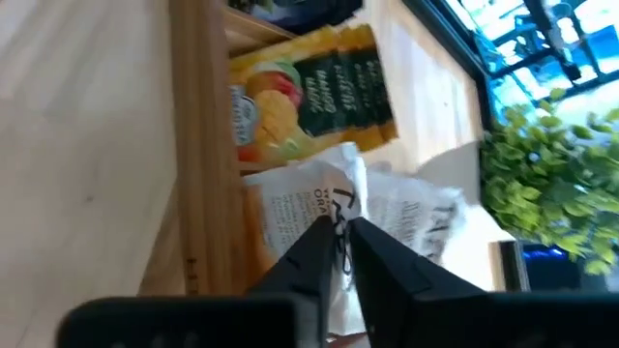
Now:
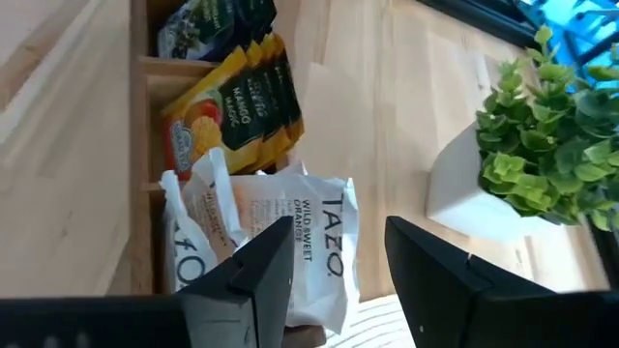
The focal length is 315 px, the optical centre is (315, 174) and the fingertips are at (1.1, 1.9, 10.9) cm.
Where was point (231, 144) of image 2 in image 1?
[309, 130]
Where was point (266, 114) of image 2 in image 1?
[354, 108]
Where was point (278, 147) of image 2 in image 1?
[365, 144]
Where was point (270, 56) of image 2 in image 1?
[361, 48]
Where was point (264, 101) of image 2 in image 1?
[353, 95]
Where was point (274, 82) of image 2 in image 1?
[366, 78]
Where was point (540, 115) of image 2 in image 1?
[546, 156]
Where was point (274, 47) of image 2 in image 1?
[366, 39]
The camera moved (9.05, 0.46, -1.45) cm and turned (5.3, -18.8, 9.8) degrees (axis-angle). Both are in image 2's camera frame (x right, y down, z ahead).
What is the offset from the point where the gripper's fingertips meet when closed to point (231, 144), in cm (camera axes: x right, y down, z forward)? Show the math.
Match in image 1: (309, 130)
Lens distortion: small
Without the rotation = (309, 130) rotated by (-5.3, 18.8, -9.8) degrees = (409, 151)
Shift in x = 409 - 231 = 178 px
Pixels from centre = 409 - 315 = 94 px
Depth = (focal length × move right - pixels from centre × move ahead) / shift = (315 × 9.05 - 94 × (-1.45)) / 178 = (2850.75 - (-136.3)) / 178 = 2987.05 / 178 = 16.8 cm
Right of the camera = (x - centre x) × depth / focal length = (231 - 315) × 16.8 / 315 = -4.5 cm
Down from the camera = (y - centre y) × depth / focal length = (144 - 174) × 16.8 / 315 = -1.6 cm
From the fingertips = (right, down, depth) - fingertips = (-4.5, -1.6, 16.8) - (1.1, 1.9, 10.9) = (-5.6, -3.5, 5.9) cm
Between the fingers? no
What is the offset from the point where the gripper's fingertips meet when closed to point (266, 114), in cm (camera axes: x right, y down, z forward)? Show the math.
Match in image 1: (354, 108)
Lens distortion: small
Without the rotation = (354, 108) rotated by (-5.3, 18.8, -9.8) degrees = (455, 118)
Shift in x = 455 - 266 = 189 px
Pixels from centre = 455 - 315 = 140 px
Depth = (focal length × move right - pixels from centre × move ahead) / shift = (315 × 9.05 - 140 × (-1.45)) / 189 = (2850.75 - (-203)) / 189 = 3053.75 / 189 = 16.2 cm
Right of the camera = (x - centre x) × depth / focal length = (266 - 315) × 16.2 / 315 = -2.5 cm
Down from the camera = (y - centre y) × depth / focal length = (114 - 174) × 16.2 / 315 = -3.1 cm
From the fingertips = (right, down, depth) - fingertips = (-2.5, -3.1, 16.2) - (1.1, 1.9, 10.9) = (-3.6, -5.0, 5.3) cm
Between the fingers? no
